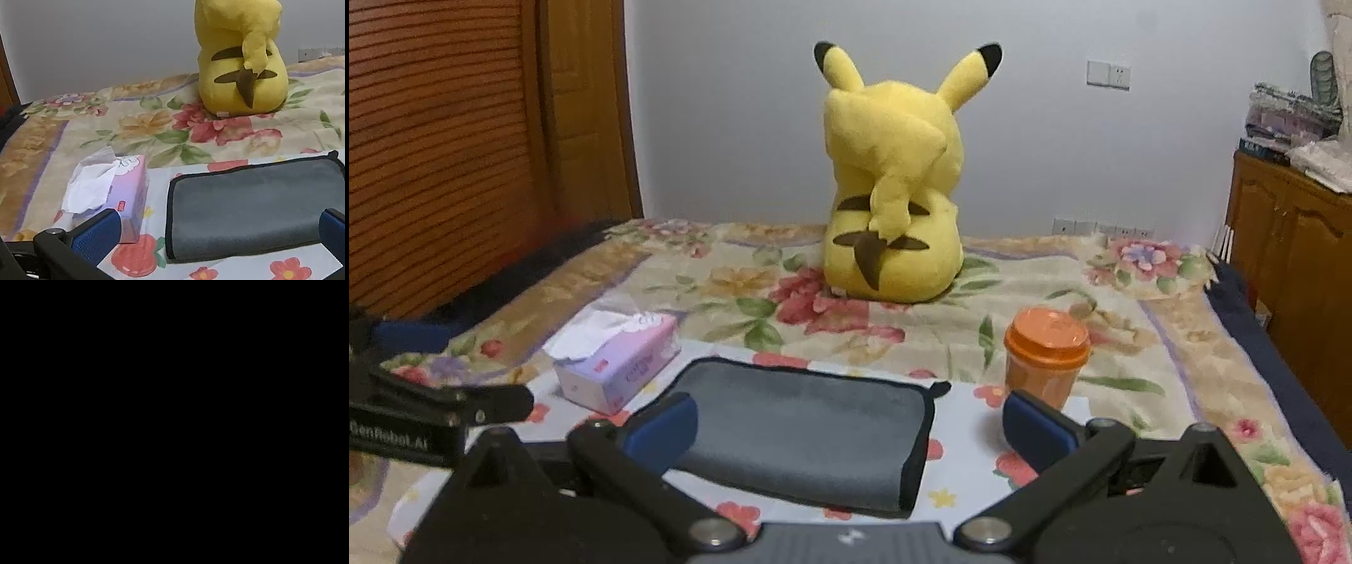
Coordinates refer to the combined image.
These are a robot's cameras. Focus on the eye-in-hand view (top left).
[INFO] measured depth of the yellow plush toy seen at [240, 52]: 70 centimeters.
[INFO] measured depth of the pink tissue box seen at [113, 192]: 45 centimeters.
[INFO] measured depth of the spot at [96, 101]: 98 centimeters.
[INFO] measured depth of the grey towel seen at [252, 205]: 45 centimeters.
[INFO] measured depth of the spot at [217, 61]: 74 centimeters.
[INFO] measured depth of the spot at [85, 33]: 169 centimeters.
